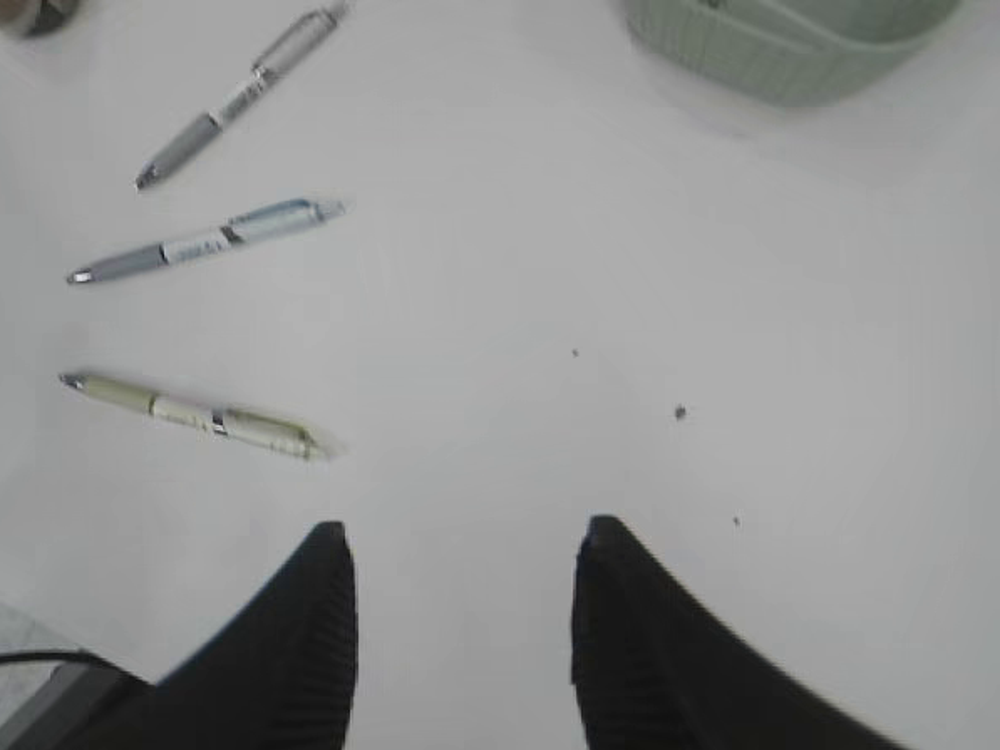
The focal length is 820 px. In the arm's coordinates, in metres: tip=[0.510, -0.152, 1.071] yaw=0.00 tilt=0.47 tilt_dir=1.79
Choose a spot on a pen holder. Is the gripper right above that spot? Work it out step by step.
Pen holder: at (786, 51)
Spot straight below the gripper: (513, 438)
Offset right in the image: about 0.114 m
Offset up in the image: about 0.162 m
Image right, in the arm's axes = (cos(yaw), sin(yaw)) = (cos(0.00), sin(0.00)) = (1.000, 0.000)
Image up, in the arm's axes = (-sin(yaw), cos(yaw)) = (0.000, 1.000)
Move = offset right * image right + offset up * image up = 0.114 * (1.000, 0.000) + 0.162 * (0.000, 1.000) = (0.114, 0.162) m
Goal = tip + move = (0.510, -0.152) + (0.114, 0.162) = (0.624, 0.010) m
Distance to move = sqrt(0.114^2 + 0.162^2) = 0.198 m
Lined up (within 0.02 m)? 0.198 >= 0.02, so no
